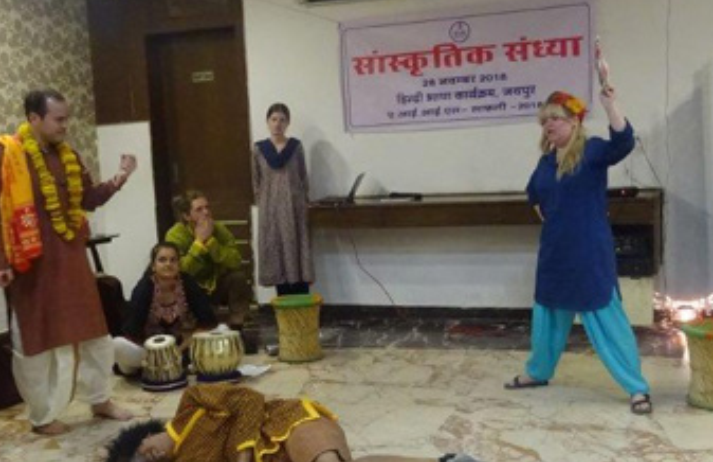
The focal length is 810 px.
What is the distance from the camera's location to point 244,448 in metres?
2.72

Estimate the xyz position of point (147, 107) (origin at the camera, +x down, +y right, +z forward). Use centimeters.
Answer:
(-96, -162, 622)

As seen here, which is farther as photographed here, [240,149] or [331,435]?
[240,149]

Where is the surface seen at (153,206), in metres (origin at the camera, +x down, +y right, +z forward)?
(-0.19, -1.58, 6.30)

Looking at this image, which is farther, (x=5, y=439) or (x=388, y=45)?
(x=388, y=45)

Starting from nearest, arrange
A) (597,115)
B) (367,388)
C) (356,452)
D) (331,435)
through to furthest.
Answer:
(331,435), (356,452), (367,388), (597,115)

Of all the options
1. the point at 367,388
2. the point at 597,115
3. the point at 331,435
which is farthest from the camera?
the point at 597,115

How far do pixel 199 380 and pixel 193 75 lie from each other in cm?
279

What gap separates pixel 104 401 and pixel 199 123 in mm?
2944

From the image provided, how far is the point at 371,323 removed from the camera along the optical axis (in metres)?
5.69

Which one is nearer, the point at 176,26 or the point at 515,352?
the point at 515,352

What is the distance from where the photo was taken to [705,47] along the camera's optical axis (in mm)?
4907

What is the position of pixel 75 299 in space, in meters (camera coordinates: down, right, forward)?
(0.30, -1.25, 3.62)

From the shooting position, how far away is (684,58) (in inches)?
195

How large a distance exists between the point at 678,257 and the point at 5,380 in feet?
13.1

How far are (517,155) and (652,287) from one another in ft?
3.99

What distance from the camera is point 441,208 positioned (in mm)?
5123

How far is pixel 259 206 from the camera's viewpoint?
5520 millimetres

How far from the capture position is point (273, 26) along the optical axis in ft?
19.2

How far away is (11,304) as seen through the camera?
3.59 metres

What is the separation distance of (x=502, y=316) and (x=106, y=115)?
3428mm

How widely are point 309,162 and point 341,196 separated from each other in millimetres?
365

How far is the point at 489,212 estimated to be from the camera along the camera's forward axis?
16.6 ft
